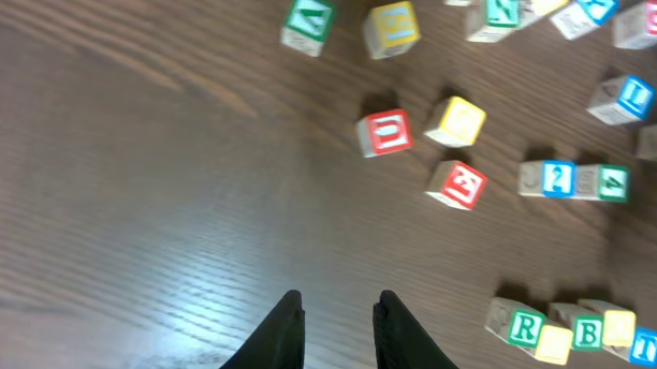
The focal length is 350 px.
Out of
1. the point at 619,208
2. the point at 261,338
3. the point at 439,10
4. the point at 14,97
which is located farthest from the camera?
the point at 619,208

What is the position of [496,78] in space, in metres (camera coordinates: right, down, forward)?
(0.150, -0.094, 0.306)

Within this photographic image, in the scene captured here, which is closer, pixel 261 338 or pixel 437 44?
pixel 261 338

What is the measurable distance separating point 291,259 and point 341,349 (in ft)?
0.287

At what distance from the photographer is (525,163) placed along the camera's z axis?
0.304m

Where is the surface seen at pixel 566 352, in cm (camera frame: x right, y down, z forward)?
(20.0, 14.1, 28.4)

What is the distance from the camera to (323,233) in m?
0.284

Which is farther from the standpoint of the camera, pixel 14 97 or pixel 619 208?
pixel 619 208

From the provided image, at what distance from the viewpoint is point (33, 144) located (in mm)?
253

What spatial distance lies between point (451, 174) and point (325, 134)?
0.341 ft

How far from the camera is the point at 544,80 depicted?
1.027ft

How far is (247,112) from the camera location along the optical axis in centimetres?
27.5

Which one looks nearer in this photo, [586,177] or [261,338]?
[261,338]

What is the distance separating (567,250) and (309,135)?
0.859 feet

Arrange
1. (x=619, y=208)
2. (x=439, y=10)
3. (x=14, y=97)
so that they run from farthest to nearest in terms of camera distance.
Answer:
(x=619, y=208)
(x=439, y=10)
(x=14, y=97)

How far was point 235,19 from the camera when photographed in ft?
0.897

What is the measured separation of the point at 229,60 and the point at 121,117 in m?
0.090

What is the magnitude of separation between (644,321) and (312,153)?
0.364 meters

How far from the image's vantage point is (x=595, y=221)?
323mm

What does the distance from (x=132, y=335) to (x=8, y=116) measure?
181 millimetres

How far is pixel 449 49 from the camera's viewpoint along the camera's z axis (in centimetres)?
29.9

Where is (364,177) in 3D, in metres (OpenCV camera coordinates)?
(0.030, -0.006, 0.289)

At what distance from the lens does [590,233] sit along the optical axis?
1.056 ft
